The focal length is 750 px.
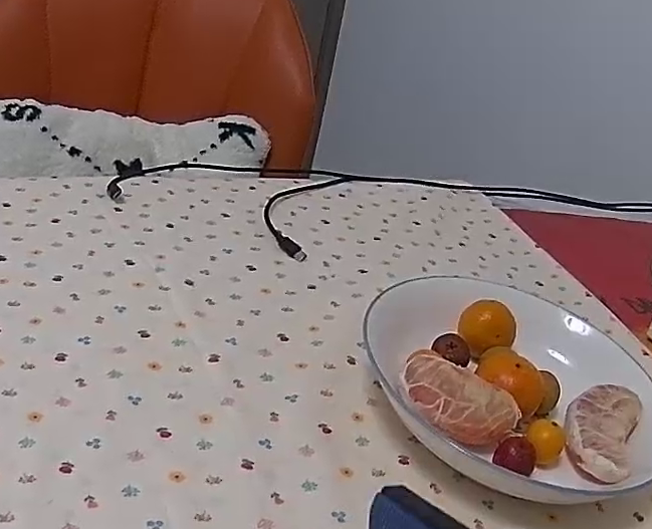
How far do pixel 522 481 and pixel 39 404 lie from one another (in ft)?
0.815

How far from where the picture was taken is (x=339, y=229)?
2.109ft

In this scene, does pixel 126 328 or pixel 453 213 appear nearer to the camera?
pixel 126 328

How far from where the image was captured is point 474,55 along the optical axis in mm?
1516

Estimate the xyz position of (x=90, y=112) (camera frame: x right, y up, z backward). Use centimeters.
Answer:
(-29.4, 19.8, -91.4)

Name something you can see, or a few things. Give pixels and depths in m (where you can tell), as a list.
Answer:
- white plate [605,348]: 0.497 m
- black cable [288,245]
- orange chair [141,68]: 1.002 m

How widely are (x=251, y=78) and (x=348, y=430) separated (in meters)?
0.674

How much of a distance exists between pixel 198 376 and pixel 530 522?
204 millimetres

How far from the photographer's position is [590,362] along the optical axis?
0.497 meters

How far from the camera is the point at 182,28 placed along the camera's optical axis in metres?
0.989

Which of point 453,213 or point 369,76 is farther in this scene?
point 369,76

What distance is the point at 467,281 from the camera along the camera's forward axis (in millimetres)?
520

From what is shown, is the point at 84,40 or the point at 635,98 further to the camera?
the point at 635,98

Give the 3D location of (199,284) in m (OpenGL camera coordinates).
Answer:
(-0.086, -0.014, -0.507)

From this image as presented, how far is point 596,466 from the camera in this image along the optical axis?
40.0 cm

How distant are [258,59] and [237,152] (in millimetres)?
143

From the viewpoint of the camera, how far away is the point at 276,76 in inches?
37.94

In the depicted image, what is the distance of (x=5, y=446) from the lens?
12.94 inches
